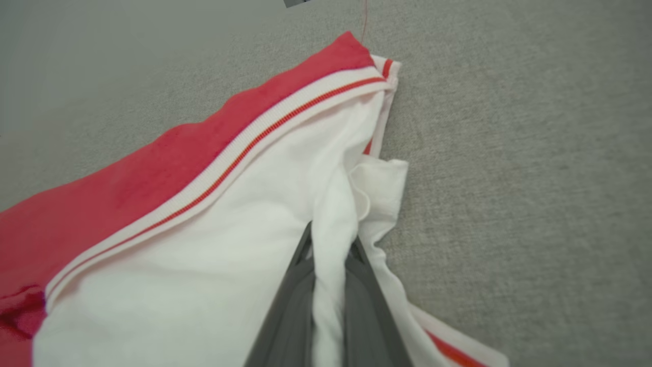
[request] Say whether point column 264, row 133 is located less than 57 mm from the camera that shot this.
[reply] no
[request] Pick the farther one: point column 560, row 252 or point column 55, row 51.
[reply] point column 55, row 51
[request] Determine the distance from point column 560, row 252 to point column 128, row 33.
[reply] 745 mm
